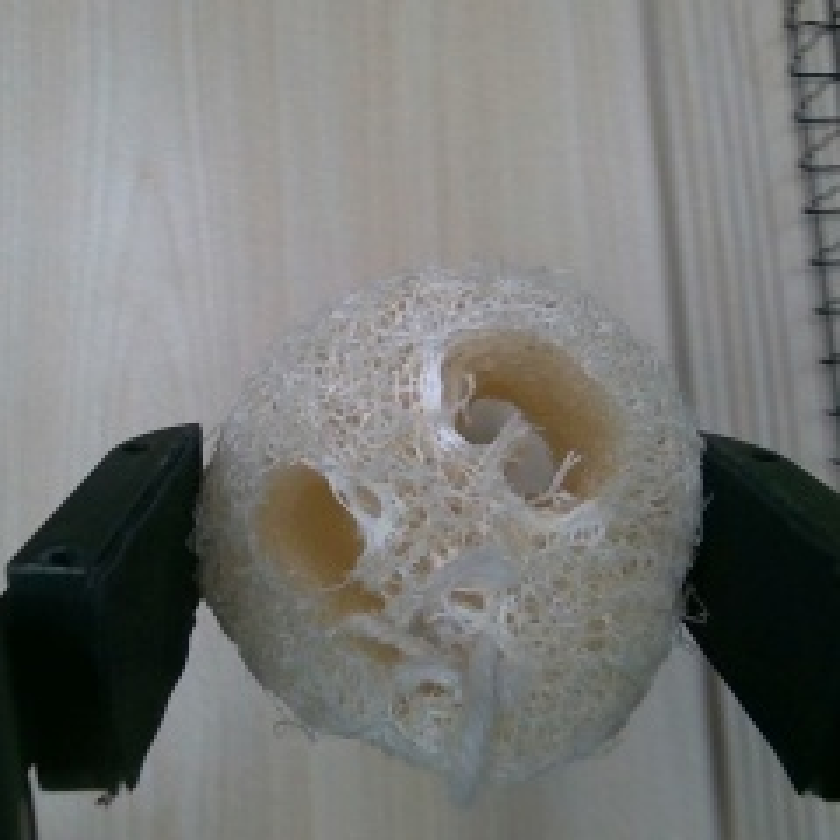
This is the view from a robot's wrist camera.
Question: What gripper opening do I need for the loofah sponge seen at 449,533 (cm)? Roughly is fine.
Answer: Around 5 cm

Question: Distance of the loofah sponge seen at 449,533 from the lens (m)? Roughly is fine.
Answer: Around 0.08 m

